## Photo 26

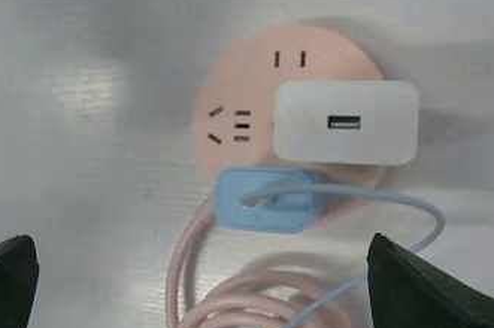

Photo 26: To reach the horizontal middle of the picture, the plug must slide left.
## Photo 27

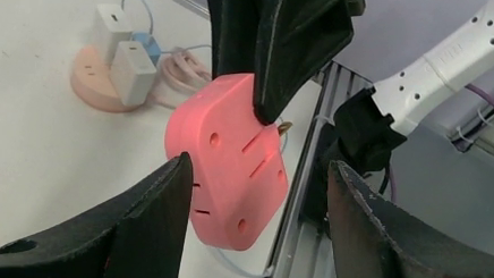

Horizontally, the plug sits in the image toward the left.
